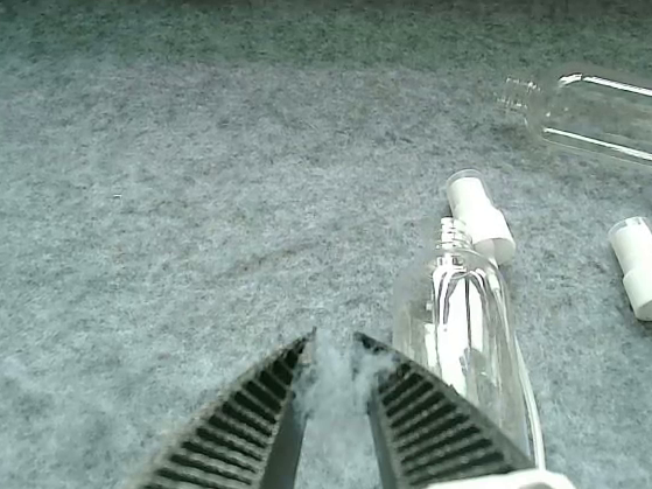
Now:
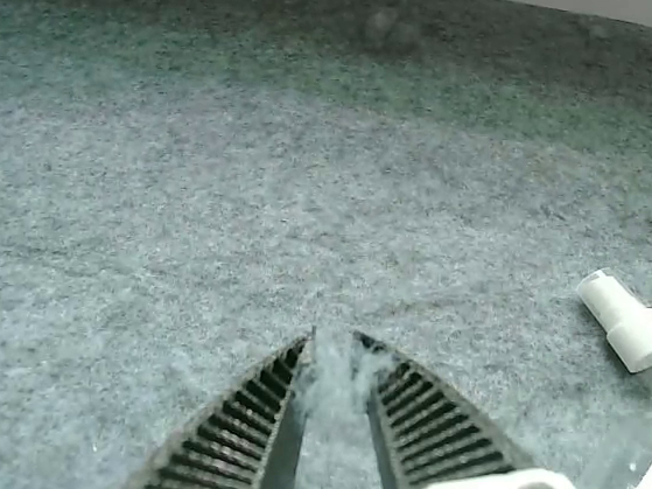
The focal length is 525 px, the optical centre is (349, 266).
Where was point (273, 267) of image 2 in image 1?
[110, 248]
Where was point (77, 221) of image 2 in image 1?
out of view
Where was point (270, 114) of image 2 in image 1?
[86, 85]
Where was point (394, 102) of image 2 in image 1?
[224, 50]
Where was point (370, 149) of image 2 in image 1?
[203, 105]
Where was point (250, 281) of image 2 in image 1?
[83, 269]
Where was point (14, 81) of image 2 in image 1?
out of view
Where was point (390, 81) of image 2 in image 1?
[217, 28]
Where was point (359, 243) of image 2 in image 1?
[202, 204]
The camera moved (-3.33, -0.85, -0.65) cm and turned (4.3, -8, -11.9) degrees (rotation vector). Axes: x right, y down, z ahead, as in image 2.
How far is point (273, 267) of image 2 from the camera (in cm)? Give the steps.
In image 1: (110, 248)
Lens distortion: small
With the camera's turn undone = (110, 248) rotated by (-4.3, 8, 11.9) degrees = (198, 248)
Disparity in x = 198 - 273 = -75 px
Pixels from centre = 198 - 349 = -151 px
Depth = (focal length * move right - pixels from centre * move ahead) / disparity = (525 * (-3.33) - (-151) * (-0.65)) / (-75) = (-1748.25 - 98.15) / (-75) = -1846.4 / (-75) = 24.6 cm
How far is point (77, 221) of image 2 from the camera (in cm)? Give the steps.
In image 1: out of view, so can't triangulate
Depth by eye ≈ 25.3 cm
